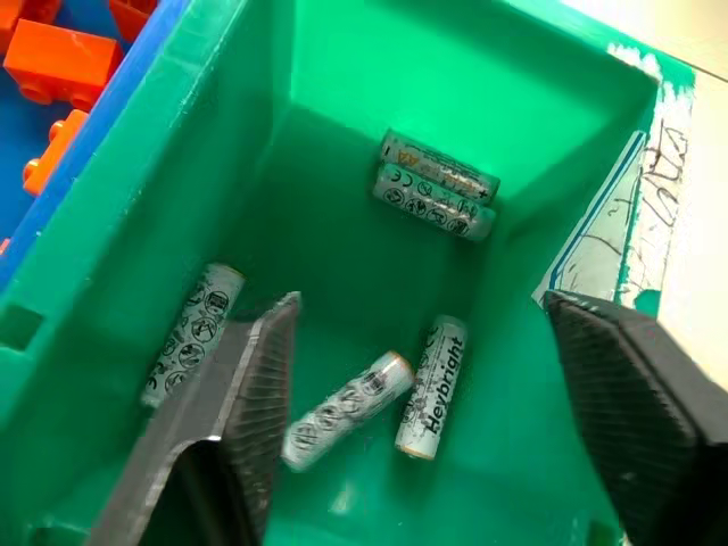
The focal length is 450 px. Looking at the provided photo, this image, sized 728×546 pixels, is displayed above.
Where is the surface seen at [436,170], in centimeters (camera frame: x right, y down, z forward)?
(3.6, -4.8, 20.8)

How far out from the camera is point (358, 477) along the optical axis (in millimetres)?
178

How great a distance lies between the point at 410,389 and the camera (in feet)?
0.625

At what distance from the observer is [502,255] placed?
20.5 centimetres

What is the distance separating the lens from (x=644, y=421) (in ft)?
0.215

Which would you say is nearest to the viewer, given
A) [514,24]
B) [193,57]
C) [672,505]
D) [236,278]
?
[672,505]

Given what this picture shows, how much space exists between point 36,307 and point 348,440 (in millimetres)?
126

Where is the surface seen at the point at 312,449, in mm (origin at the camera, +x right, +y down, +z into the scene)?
(-17, 64, 163)

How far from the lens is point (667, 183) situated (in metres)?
0.132

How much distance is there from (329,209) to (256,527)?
158 mm

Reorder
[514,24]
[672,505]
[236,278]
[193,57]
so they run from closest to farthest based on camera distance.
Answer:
[672,505]
[193,57]
[514,24]
[236,278]

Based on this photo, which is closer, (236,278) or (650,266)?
(650,266)

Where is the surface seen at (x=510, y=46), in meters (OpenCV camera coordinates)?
(0.051, -0.076, 0.150)

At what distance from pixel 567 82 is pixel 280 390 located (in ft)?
0.475

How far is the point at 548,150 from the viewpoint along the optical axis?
0.187 meters

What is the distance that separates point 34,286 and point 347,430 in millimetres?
118

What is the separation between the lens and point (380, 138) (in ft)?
0.719

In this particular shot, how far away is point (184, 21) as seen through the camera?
11.0cm

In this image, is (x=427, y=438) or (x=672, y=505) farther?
(x=427, y=438)

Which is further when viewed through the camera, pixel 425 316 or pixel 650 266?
pixel 425 316

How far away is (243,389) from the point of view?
0.212ft

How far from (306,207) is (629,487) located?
16.5 centimetres

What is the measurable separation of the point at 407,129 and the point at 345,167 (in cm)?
3.4
